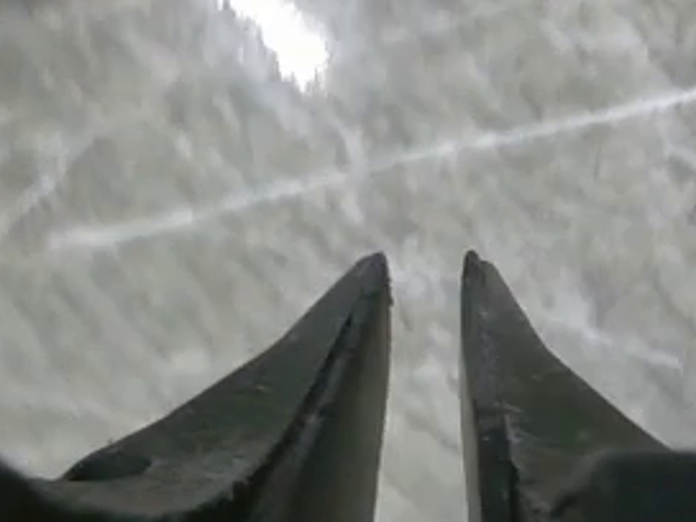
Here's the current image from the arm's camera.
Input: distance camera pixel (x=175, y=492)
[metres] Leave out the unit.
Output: 0.07
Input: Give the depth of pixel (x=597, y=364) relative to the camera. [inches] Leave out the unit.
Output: 13
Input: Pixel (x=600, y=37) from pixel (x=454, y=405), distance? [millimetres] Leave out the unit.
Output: 133
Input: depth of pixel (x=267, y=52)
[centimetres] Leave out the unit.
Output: 34
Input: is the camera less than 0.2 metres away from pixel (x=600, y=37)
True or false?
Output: false
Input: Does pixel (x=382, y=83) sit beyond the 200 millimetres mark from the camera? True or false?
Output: true
